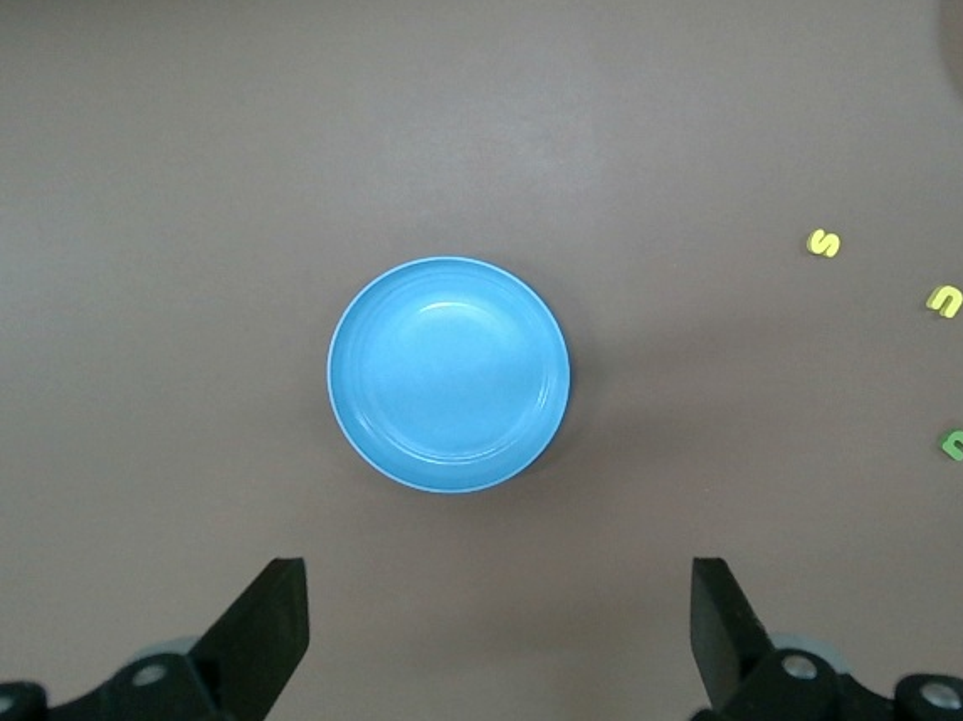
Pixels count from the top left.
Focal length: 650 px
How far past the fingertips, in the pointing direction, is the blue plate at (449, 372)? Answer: 0.386 m
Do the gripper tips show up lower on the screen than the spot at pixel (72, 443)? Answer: Yes
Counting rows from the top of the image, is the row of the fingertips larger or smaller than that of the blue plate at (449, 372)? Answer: Larger
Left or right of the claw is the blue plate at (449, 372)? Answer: Left
